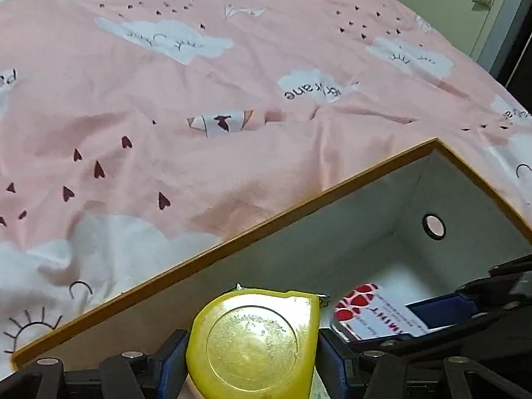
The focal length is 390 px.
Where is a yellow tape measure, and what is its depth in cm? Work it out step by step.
Location: (253, 354)
Edges: (188, 345), (314, 361)
Apparent size = sqrt((314 - 188)^2 + (361 - 345)^2) = 127 px
Physical size: about 4.4 cm
Distance from the camera = focal length * physical size / apparent size = 390 * 4.4 / 127 = 13.5 cm
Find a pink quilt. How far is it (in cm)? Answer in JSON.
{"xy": [98, 106], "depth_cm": 39.9}
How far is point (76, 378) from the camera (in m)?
0.090
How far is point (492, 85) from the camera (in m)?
0.758
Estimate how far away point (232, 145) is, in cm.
33.5
